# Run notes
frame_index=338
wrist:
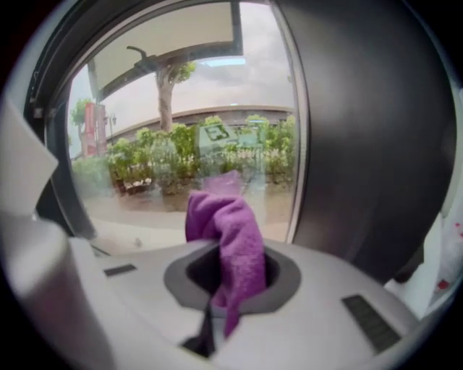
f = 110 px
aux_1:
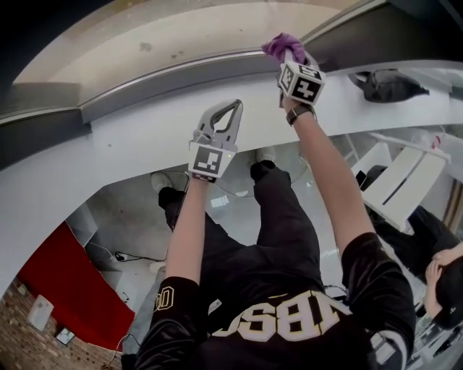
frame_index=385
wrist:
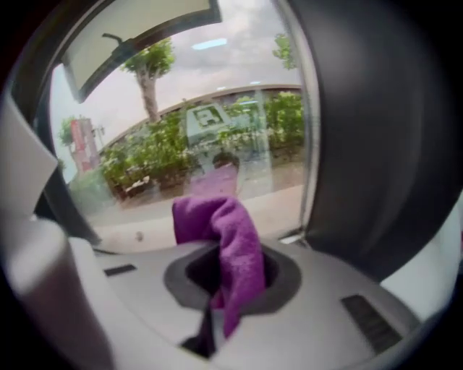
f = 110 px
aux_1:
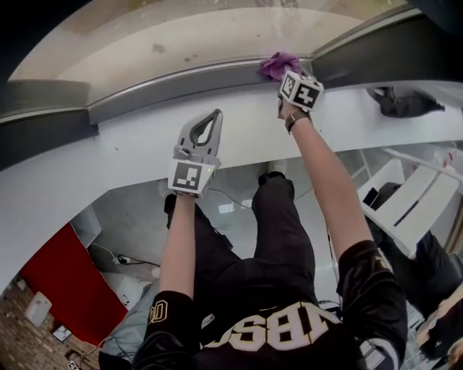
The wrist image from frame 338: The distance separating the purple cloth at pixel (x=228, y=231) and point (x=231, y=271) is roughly 1.2 inches.
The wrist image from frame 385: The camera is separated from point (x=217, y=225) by 3.3 inches.
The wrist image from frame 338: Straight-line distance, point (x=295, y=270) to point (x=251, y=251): 1.3 inches.
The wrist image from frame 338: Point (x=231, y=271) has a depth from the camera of 2.7 inches.
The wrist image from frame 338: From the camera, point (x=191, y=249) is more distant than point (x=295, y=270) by 0.9 inches.
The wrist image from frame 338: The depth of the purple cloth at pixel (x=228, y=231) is 3.2 inches.
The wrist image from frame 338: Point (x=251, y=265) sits 2.6 inches from the camera.
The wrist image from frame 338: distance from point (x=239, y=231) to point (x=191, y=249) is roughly 1.5 inches
